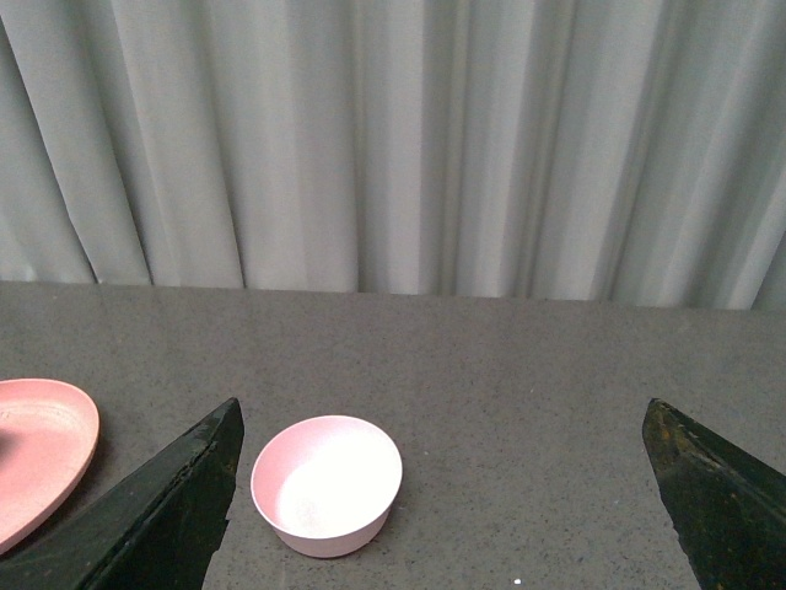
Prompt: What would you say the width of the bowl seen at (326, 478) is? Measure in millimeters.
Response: About 122 mm.

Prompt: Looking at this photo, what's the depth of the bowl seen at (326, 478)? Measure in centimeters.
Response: About 44.9 cm.

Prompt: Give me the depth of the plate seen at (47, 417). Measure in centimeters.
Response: About 50.5 cm.

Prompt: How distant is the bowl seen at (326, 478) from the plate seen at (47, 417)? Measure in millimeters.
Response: About 307 mm.

